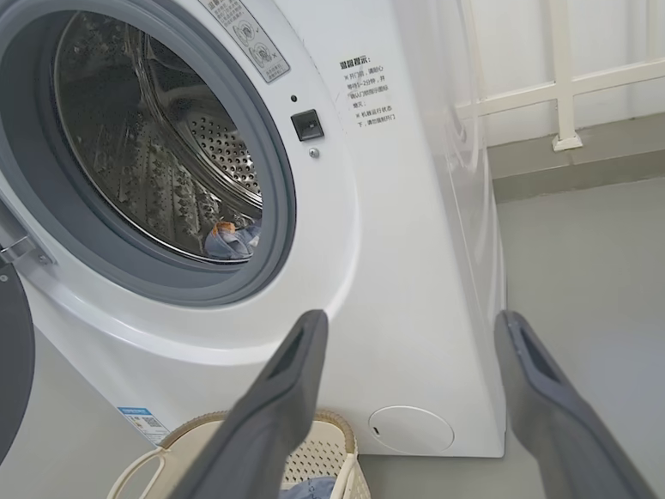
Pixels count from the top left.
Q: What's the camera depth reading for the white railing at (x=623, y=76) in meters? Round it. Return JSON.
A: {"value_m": 0.90}
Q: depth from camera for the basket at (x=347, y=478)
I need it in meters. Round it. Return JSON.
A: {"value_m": 0.41}
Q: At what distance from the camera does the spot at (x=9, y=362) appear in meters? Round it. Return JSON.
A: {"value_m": 0.49}
